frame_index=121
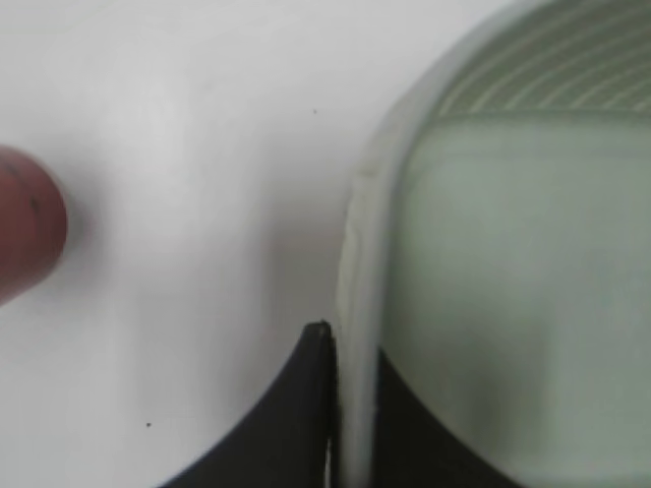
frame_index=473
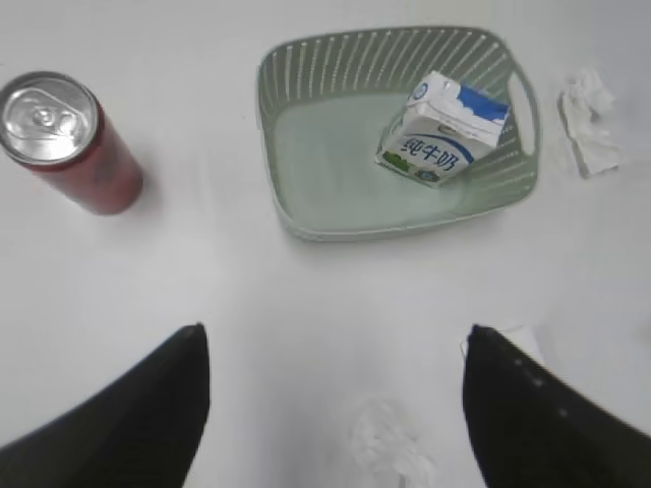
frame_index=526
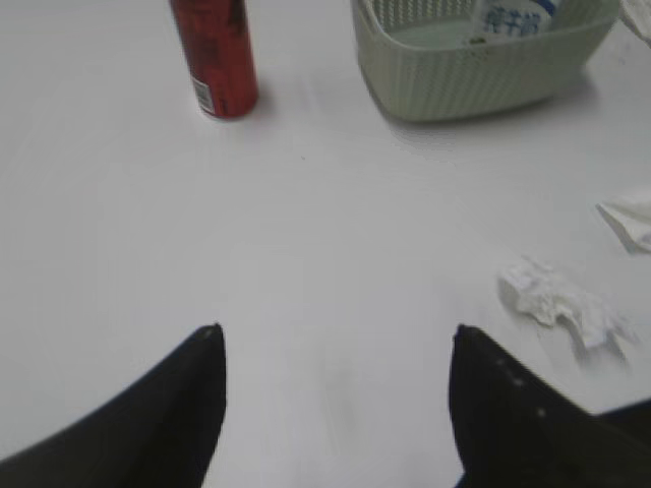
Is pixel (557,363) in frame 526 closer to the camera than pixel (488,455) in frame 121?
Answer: no
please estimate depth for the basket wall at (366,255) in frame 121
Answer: 18.5 centimetres
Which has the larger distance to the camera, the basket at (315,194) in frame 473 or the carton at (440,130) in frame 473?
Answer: the basket
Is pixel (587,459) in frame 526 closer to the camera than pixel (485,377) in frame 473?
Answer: yes
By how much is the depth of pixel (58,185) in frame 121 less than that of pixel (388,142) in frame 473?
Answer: 22.1 centimetres
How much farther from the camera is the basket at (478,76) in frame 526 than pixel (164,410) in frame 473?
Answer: 29.9 centimetres
